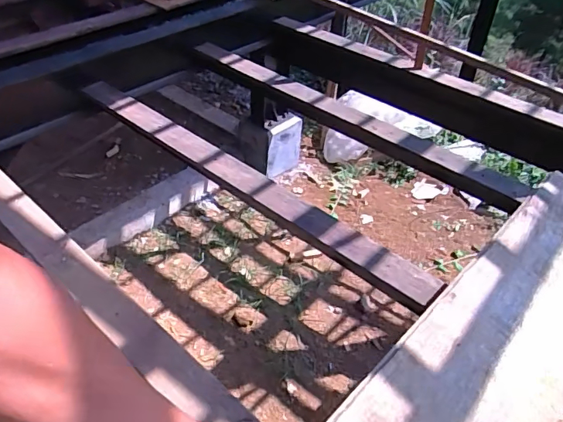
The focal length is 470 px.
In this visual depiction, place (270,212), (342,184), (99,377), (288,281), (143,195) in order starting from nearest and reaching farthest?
(99,377), (270,212), (288,281), (143,195), (342,184)

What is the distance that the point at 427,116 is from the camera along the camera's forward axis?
6.616 ft

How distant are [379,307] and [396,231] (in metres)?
0.571

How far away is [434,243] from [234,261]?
42.32 inches

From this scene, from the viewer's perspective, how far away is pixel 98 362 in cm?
32.6

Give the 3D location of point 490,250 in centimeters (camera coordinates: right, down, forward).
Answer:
(39.1, 7.3, 86.9)

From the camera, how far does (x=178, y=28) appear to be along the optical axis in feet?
6.681

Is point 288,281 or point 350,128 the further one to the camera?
point 288,281

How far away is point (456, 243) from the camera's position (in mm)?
2522

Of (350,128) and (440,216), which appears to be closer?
(350,128)

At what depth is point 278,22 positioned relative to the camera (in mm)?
2345

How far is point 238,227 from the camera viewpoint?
2.541 metres

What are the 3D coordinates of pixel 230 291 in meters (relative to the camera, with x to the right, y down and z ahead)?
(-0.239, 0.376, 2.163)

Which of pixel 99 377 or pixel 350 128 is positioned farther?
pixel 350 128

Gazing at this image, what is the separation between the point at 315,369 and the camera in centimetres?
185.7

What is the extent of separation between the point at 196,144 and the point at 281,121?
1370 millimetres

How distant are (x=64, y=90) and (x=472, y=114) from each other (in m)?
1.626

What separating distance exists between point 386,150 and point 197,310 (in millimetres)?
1105

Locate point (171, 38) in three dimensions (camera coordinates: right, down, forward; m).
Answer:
(-0.494, -0.775, 2.086)

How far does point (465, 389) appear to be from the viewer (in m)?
0.636

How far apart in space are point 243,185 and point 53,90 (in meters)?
1.004

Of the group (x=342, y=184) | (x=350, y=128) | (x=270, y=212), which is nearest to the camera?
(x=270, y=212)

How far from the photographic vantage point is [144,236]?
2.390 m
